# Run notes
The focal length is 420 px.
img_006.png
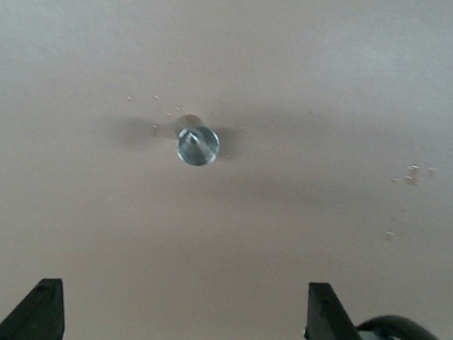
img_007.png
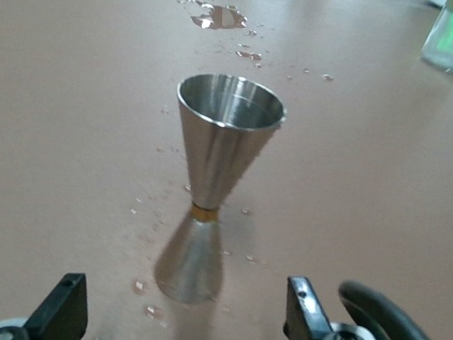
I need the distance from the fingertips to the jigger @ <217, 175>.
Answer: 54 millimetres
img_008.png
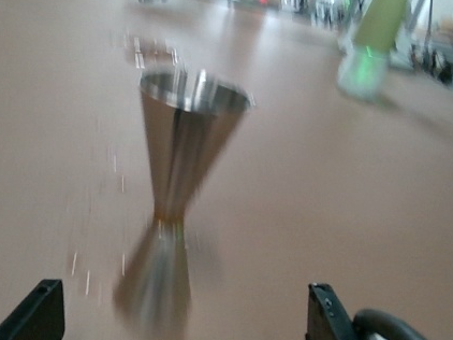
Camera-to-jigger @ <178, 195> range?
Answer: 233 millimetres
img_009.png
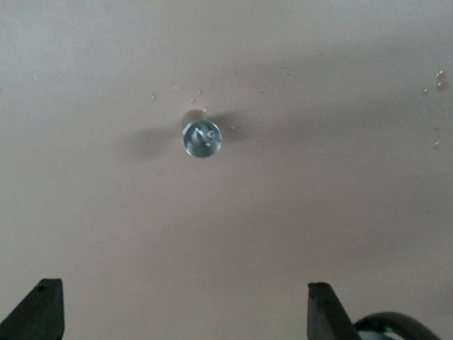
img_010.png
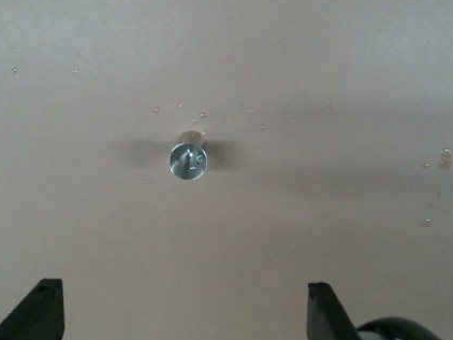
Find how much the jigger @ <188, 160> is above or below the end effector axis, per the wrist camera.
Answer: 12 millimetres up
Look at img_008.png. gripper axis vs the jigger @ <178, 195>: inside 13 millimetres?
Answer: nope
